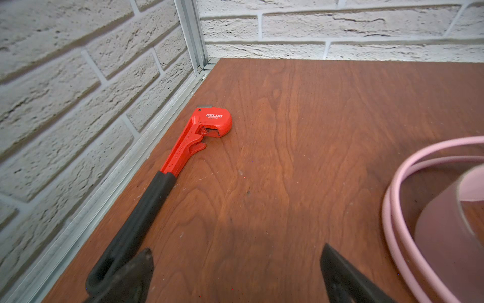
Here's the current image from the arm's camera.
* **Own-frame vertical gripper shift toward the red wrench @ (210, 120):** Up.
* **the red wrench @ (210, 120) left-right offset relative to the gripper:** 1.3 inches to the left.
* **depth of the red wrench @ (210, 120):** 9.1 inches.
